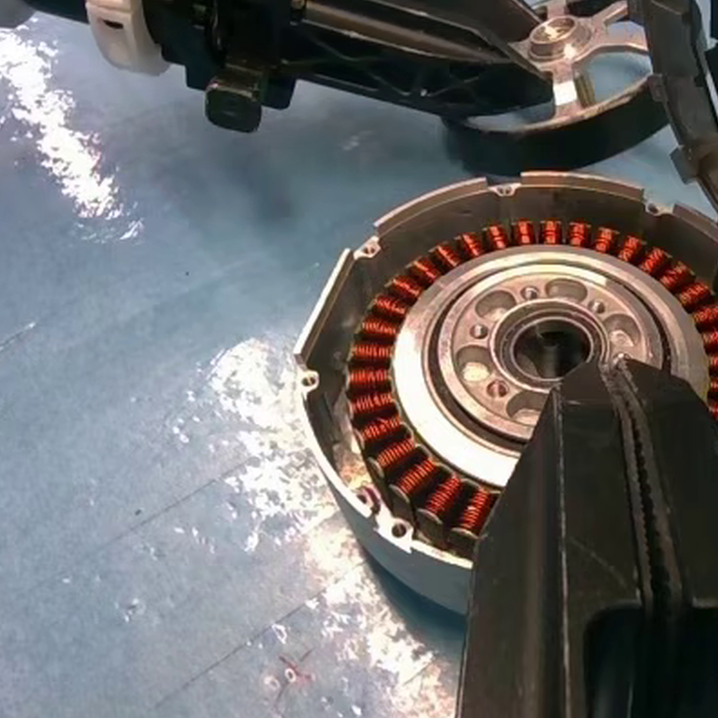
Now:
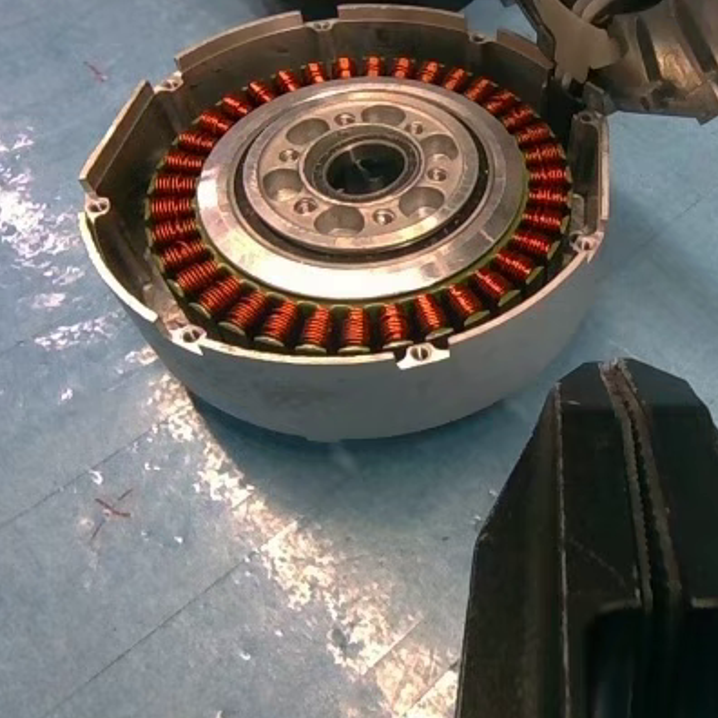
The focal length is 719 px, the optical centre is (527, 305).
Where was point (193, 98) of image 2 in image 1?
[386, 262]
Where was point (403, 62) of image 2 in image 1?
[579, 228]
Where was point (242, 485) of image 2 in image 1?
[416, 655]
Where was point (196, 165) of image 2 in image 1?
[390, 333]
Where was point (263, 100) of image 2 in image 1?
[450, 266]
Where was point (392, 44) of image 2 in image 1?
[568, 208]
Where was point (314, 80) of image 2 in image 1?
[496, 246]
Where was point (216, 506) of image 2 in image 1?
[392, 677]
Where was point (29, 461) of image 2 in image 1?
[220, 609]
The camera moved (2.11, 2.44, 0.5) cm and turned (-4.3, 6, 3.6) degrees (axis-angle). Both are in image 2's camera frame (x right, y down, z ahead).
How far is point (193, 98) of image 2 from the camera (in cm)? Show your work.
In image 1: (386, 262)
Lens distortion: small
Corrected for the turn = (386, 262) rotated by (4.3, -6, -3.6) degrees = (300, 217)
Disparity in y = 217 - 98 = 119 px
Pixels from centre = 217 - 305 = -88 px
Depth = (focal length × move down - pixels from centre × move ahead) / disparity = (719 × 2.44 - (-88) × 0.5) / 119 = (1754.36 - (-44)) / 119 = 1798.36 / 119 = 15.1 cm
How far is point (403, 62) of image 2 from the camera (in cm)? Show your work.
In image 1: (579, 228)
Lens distortion: small
Corrected for the turn = (579, 228) rotated by (4.3, -6, -3.6) degrees = (497, 172)
Disparity in y = 172 - 62 = 110 px
Pixels from centre = 172 - 305 = -133 px
Depth = (focal length × move down - pixels from centre × move ahead) / disparity = (719 × 2.44 - (-133) × 0.5) / 110 = (1754.36 - (-66.5)) / 110 = 1820.86 / 110 = 16.6 cm
